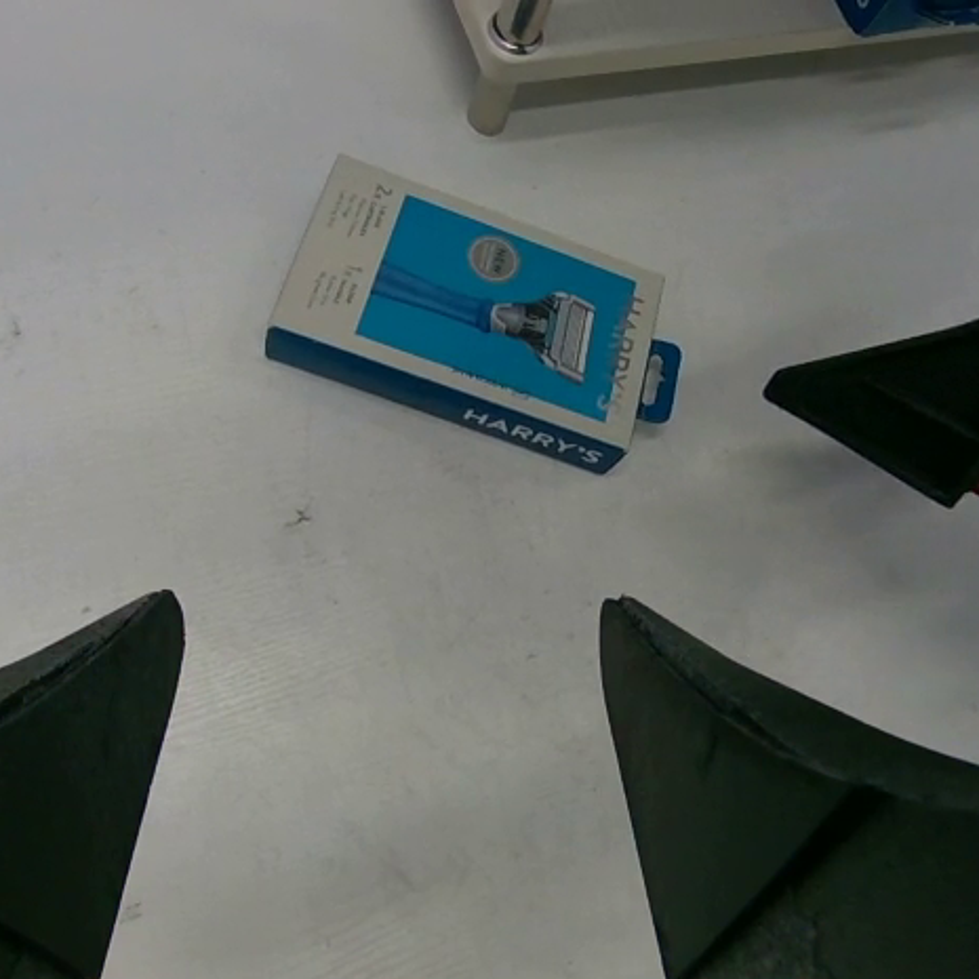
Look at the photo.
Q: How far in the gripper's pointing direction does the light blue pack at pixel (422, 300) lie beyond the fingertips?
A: That'd be 265 mm.
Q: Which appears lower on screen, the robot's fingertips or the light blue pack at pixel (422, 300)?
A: The robot's fingertips are lower in the photo.
